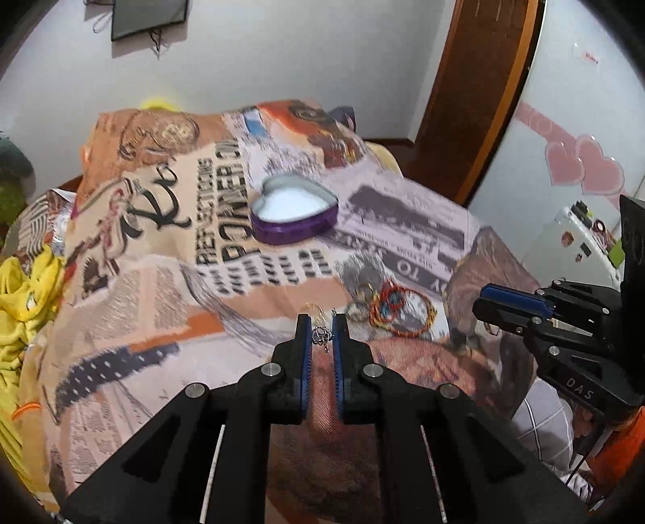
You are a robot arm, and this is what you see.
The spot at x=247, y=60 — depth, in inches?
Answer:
39.3 inches
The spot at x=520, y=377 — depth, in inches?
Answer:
6.7 inches
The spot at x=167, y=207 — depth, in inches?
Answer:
10.6 inches
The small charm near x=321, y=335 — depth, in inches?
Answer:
7.2 inches
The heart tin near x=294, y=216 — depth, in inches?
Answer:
11.0 inches
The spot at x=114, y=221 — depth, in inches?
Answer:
9.1 inches
